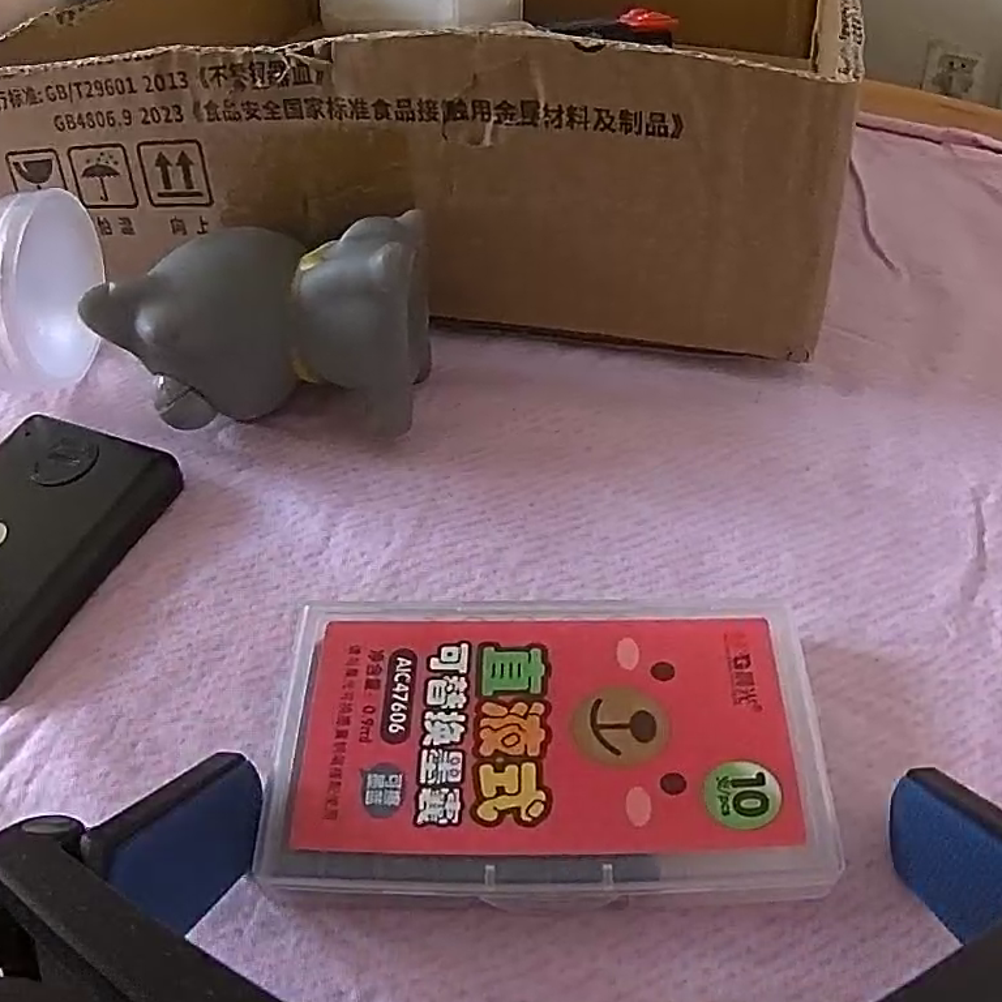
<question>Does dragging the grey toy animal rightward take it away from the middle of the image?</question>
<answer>No</answer>
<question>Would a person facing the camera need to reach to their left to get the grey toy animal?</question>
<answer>No</answer>
